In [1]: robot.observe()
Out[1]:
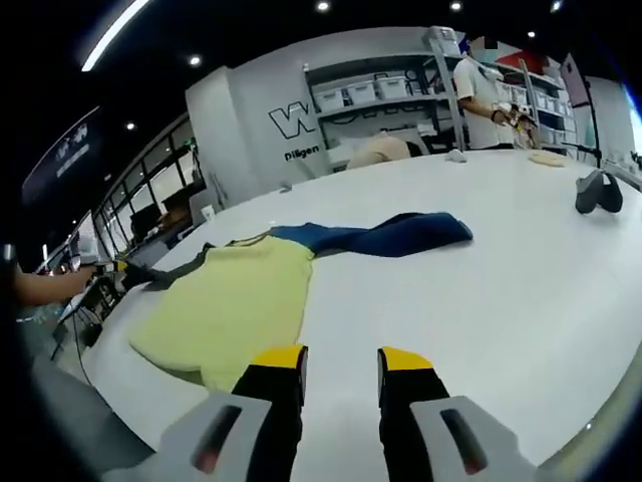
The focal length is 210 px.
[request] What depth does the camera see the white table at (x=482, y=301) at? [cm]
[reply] 17 centimeters
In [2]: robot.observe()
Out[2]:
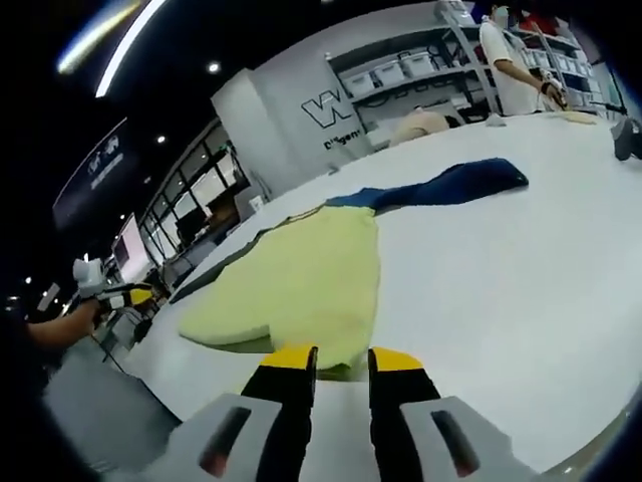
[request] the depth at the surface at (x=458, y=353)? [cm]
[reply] 10 centimeters
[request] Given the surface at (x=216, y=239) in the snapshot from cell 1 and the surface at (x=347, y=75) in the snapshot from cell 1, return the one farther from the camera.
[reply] The surface at (x=347, y=75) in the snapshot from cell 1
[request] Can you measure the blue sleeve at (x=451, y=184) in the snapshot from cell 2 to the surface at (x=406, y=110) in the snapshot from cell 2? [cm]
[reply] 254 centimeters
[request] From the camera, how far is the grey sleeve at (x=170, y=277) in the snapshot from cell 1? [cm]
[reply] 45 centimeters
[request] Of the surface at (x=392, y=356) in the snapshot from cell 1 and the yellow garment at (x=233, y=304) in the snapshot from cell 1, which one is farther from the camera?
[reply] The yellow garment at (x=233, y=304) in the snapshot from cell 1
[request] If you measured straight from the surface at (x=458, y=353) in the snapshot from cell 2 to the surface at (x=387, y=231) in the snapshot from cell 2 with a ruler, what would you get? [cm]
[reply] 19 centimeters
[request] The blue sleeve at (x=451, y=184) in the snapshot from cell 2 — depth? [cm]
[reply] 24 centimeters
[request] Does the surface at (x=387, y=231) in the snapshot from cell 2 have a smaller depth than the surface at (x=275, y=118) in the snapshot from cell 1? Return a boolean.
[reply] True
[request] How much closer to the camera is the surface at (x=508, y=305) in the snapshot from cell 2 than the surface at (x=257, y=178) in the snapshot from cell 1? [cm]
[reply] 236 centimeters
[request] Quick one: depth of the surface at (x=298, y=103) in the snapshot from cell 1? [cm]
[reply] 218 centimeters
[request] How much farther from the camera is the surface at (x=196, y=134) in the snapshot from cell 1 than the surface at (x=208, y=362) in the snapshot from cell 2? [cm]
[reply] 185 centimeters
